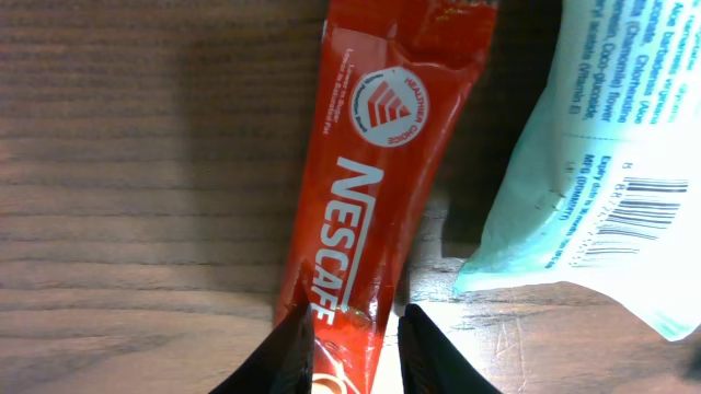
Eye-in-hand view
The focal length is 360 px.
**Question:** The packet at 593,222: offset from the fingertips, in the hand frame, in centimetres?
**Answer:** right: 4.6, up: 3.9, back: 1.4

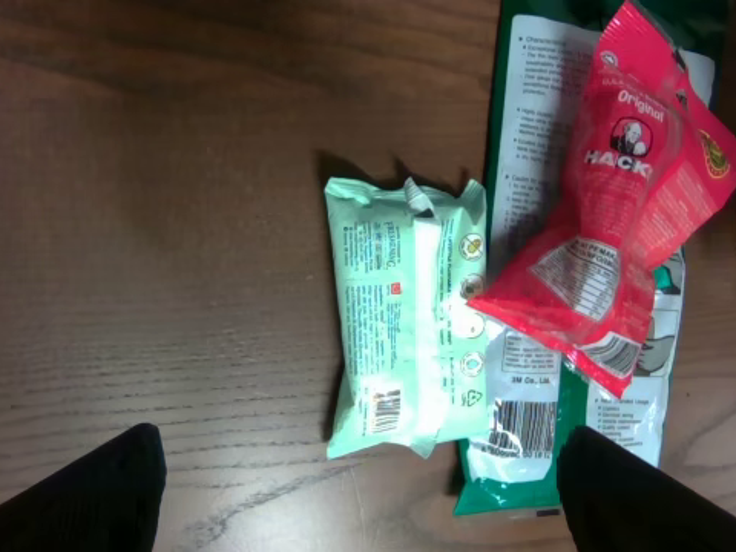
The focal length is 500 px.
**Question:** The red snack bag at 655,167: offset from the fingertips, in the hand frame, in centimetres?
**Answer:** right: 12.9, up: 2.0, forward: 14.2

